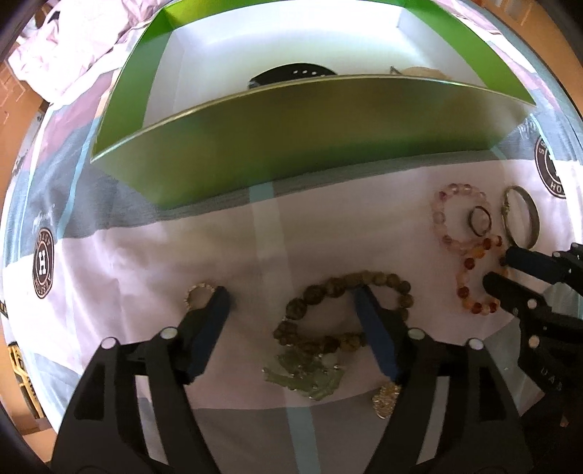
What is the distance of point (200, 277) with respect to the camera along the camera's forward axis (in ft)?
0.396

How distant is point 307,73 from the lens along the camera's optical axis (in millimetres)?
135

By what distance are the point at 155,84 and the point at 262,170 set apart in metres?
0.117

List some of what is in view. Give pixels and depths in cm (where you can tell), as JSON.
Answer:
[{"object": "pale green stone pendant", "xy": [310, 379], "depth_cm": 10.5}, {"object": "brown beaded bracelet", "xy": [328, 288]}, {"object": "small gold charm", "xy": [384, 399], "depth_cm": 9.2}, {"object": "small sparkly ring", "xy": [197, 292]}]

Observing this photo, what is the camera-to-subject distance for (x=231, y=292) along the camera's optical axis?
118 mm

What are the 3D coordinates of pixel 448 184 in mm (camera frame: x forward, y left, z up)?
(125, -108, 33)

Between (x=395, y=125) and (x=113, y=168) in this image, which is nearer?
(x=113, y=168)

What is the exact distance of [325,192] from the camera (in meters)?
0.128

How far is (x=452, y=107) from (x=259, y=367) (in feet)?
0.573

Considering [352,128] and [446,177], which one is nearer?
[352,128]

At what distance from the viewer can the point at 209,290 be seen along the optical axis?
0.119m

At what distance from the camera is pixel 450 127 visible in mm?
98

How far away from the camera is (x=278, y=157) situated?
0.107 metres

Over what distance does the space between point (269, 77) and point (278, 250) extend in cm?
11.5

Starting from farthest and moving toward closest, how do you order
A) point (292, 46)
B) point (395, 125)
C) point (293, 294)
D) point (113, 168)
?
point (292, 46) → point (293, 294) → point (395, 125) → point (113, 168)

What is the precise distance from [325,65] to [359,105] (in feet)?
0.393

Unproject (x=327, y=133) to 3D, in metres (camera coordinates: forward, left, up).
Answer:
(0.096, -0.017, 0.045)

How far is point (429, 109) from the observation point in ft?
0.269
